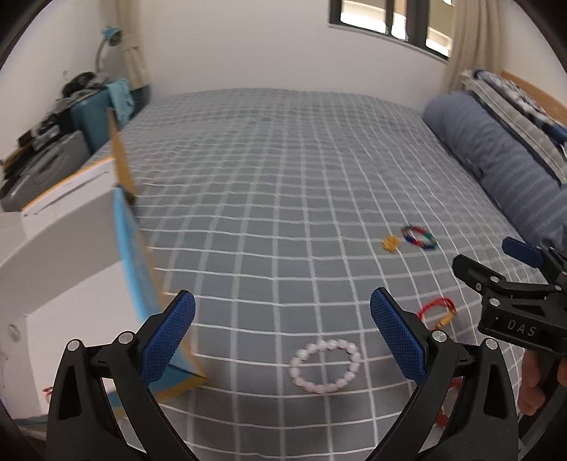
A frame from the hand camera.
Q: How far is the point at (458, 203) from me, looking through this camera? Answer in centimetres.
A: Approximately 43.7 centimetres
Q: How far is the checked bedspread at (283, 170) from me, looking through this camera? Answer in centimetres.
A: Approximately 48.3 centimetres
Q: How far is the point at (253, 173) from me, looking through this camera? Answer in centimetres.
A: Approximately 46.8 centimetres
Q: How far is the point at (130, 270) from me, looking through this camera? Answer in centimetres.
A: Approximately 14.3 centimetres
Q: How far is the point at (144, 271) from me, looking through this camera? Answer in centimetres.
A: Approximately 18.9 centimetres
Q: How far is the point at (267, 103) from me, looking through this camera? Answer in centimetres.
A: Approximately 81.2 centimetres
